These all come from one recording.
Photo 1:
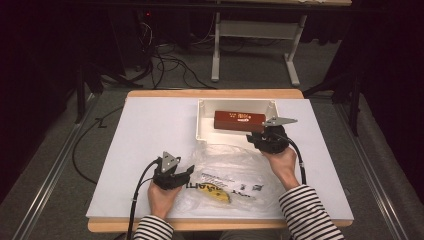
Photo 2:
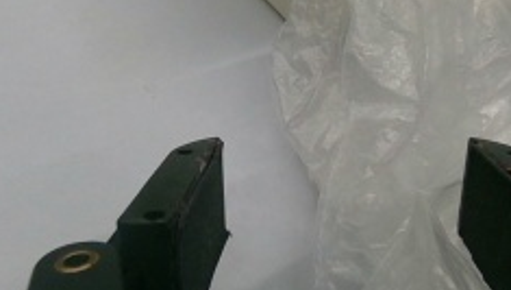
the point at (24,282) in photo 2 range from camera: 12.3 centimetres
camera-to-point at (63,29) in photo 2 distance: 18.8 centimetres
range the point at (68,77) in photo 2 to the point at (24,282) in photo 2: 7.6 centimetres
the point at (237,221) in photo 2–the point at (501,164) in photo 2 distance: 7.3 centimetres
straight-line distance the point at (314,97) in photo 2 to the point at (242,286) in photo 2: 6.5 centimetres
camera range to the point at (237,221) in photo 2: 13.3 centimetres
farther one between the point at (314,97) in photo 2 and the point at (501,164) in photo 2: the point at (314,97) in photo 2
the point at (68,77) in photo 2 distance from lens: 17.1 centimetres
